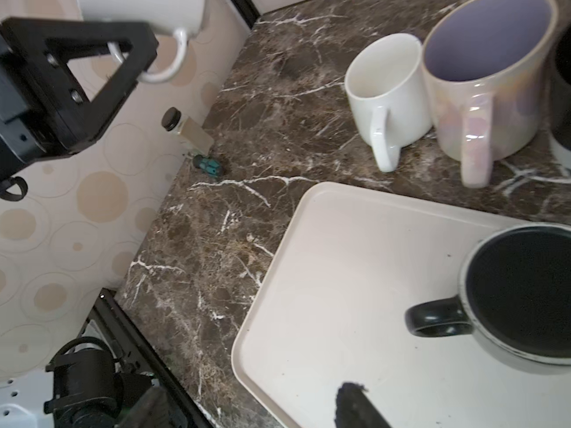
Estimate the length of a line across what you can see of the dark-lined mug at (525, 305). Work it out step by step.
Actual size ≈ 7.8 cm
Opposite edges: (515, 354), (544, 223)
Size in the image = √((544 - 515)² + (354 - 223)²) = 134 px
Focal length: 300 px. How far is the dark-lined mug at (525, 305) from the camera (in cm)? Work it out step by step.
Distance from the camera = focal length × actual size / size in the image = 300 × 7.8 / 134 = 17.5 cm
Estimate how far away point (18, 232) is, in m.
0.557
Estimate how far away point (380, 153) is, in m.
0.323
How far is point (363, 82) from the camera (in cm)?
35.2
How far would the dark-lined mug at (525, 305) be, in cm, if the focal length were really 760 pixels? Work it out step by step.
Distance from the camera = focal length × actual size / size in the image = 760 × 7.8 / 134 = 44.2 cm
